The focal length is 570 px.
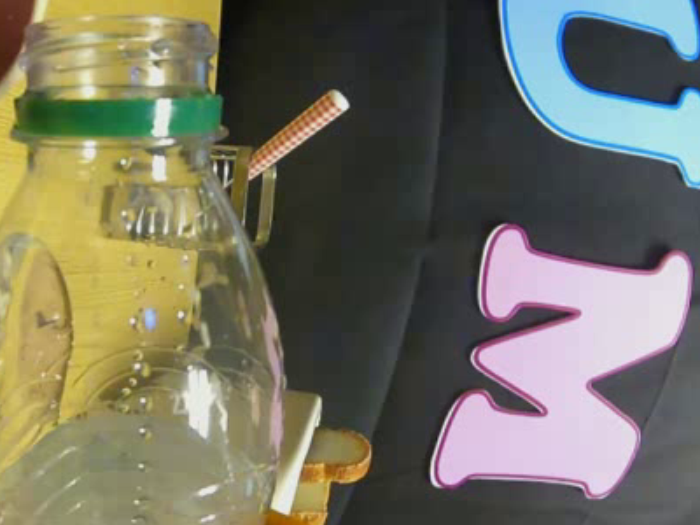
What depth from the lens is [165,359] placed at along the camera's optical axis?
8.3 centimetres

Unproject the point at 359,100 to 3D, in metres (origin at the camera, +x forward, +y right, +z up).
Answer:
(0.620, 0.021, 0.203)

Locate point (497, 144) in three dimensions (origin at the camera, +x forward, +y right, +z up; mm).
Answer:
(621, 174, 147)

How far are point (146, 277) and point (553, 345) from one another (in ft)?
2.08

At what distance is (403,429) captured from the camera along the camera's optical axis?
0.65 metres

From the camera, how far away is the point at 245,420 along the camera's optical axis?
0.09 metres

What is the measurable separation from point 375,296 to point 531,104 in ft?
1.02

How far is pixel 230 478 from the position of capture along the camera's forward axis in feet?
0.30

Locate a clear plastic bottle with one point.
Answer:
(119, 333)

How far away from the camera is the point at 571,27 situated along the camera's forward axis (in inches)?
23.90

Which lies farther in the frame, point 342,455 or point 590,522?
point 590,522

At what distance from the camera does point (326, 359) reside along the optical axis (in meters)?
0.65

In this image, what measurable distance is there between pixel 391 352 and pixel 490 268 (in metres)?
0.15

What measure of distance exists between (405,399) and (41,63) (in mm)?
625

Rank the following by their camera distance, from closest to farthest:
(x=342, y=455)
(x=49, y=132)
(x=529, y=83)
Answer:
1. (x=49, y=132)
2. (x=342, y=455)
3. (x=529, y=83)

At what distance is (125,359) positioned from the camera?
0.08 m

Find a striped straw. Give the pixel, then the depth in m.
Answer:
(296, 132), 0.296 m

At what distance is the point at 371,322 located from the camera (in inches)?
25.21

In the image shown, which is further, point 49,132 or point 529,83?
point 529,83
